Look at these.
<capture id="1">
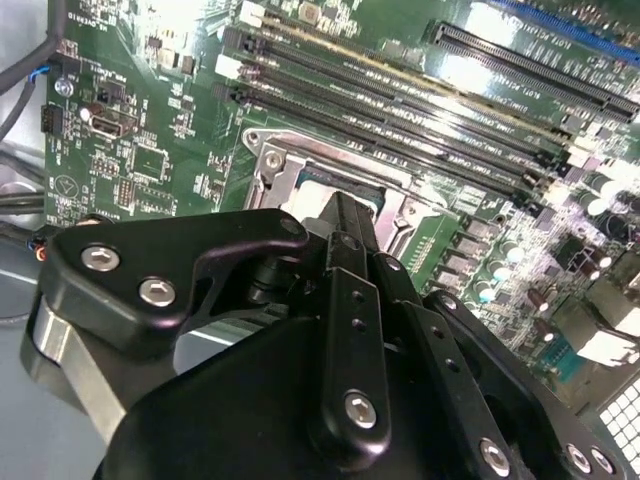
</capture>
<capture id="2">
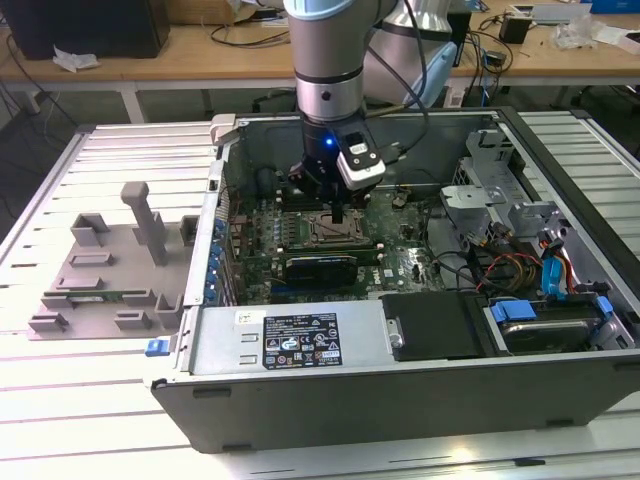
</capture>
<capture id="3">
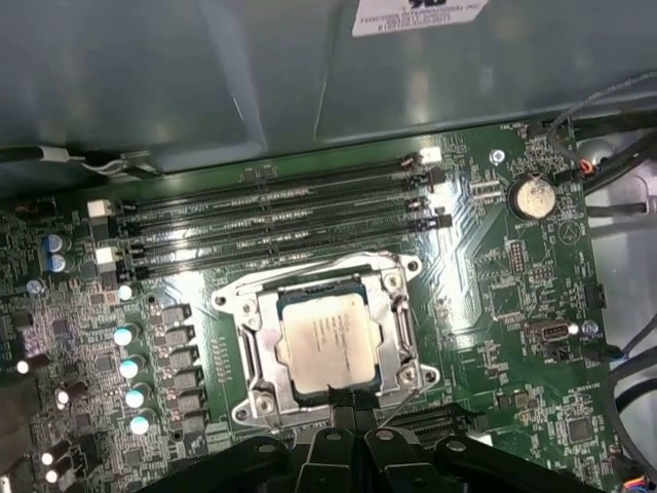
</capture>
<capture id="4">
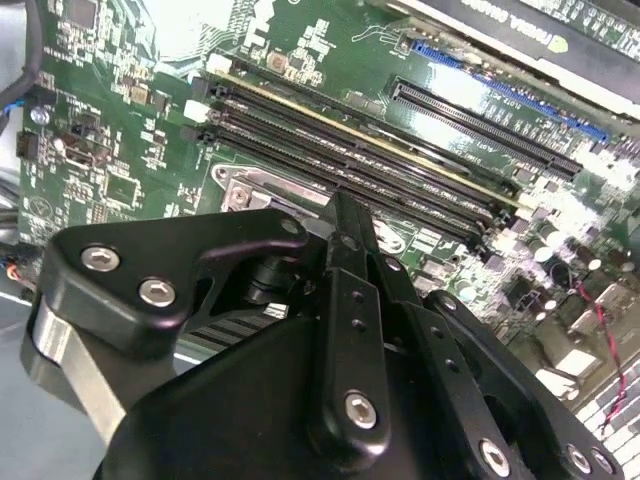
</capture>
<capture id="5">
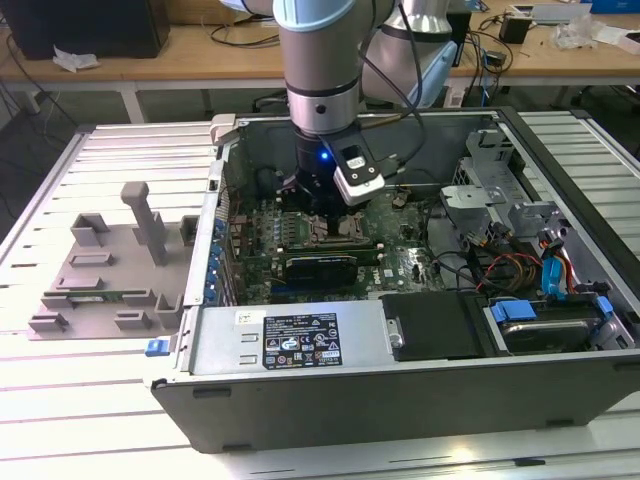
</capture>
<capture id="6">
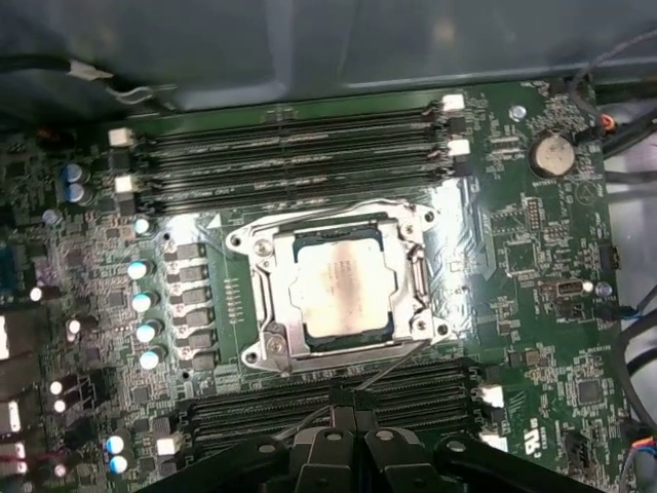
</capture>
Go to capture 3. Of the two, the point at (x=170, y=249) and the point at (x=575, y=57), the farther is the point at (x=170, y=249).
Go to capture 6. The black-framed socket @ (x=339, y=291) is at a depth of 19.2 cm.
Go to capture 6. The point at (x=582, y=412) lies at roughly 21.2 cm from the camera.
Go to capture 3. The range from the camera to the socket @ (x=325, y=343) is 19.3 cm.
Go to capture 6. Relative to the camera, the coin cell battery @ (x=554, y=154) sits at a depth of 20.2 cm.
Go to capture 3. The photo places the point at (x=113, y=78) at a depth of 10.4 cm.
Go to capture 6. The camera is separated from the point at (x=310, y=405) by 19.6 cm.
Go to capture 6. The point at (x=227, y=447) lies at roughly 19.7 cm from the camera.
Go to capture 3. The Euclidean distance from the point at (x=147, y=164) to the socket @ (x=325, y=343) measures 11.7 cm.
